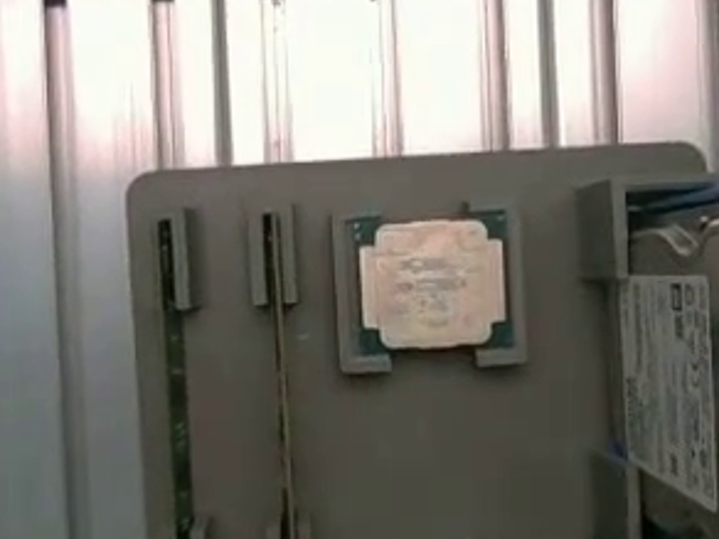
How far does the square silver processor seen at 432,286 lie from the point of view of this shot in cm?
33.4 cm
Tell me how far into the scene the spot at 510,382 sits, measured from the camera. Measure in cm.
34.7 cm
What's the range from the camera to the spot at 560,279 in cm?
34.9 cm
Tell me how far it is between the spot at 510,382 and the square silver processor seen at 432,286. Measure in cm.
4.7 cm
From this vantage point, how far off is the spot at 631,65 in cm?
35.9 cm
distance from camera to the spot at 382,284 in cm?
33.3 cm
Checking: how far is the spot at 370,380 from my camera right now in cm?
34.5 cm
The spot at 13,449 or the spot at 700,382, farther from camera?
the spot at 13,449
